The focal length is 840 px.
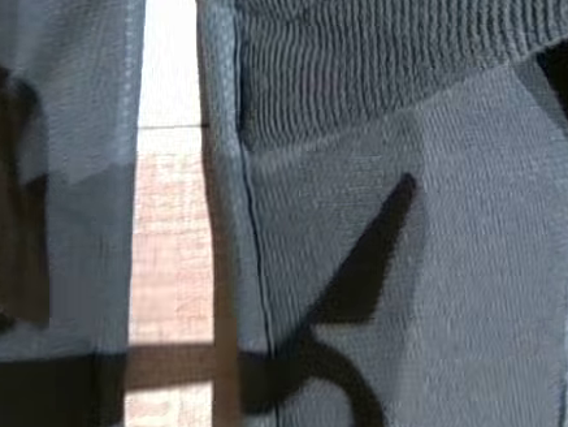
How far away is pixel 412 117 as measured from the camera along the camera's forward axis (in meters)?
0.163

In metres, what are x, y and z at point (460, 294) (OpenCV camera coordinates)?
(0.036, 0.017, 0.176)

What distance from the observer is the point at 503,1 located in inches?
5.17

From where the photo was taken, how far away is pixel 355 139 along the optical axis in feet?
0.534

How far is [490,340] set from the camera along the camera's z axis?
0.182 meters

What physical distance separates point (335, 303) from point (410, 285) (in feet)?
0.051

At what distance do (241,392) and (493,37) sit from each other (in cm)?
8.7

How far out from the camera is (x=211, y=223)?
169 mm

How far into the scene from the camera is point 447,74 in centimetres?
13.9

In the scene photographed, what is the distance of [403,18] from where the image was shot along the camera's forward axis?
14.1 centimetres

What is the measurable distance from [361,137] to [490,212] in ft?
0.105

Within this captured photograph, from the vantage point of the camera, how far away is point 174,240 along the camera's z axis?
0.167 meters

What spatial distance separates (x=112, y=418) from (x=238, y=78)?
7.2 cm

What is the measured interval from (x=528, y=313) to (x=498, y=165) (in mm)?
34

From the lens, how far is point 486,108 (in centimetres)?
16.7

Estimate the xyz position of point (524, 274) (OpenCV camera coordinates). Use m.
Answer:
(0.050, 0.012, 0.180)

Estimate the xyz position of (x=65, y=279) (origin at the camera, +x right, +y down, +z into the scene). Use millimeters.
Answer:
(-41, 12, 154)
